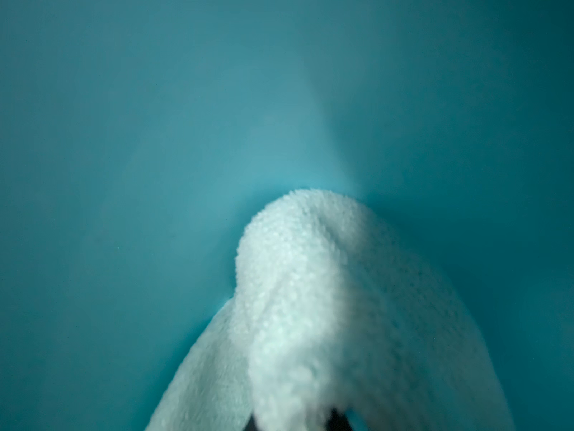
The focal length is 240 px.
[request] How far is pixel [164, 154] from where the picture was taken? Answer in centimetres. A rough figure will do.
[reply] 8
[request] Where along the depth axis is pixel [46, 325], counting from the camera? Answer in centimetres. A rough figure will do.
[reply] 8
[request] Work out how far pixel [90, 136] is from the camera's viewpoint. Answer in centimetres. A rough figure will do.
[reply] 7
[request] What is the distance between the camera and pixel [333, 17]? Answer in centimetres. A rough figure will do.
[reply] 5
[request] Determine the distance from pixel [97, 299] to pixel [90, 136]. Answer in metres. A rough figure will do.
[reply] 0.05
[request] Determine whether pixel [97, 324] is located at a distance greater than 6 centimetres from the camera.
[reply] Yes.
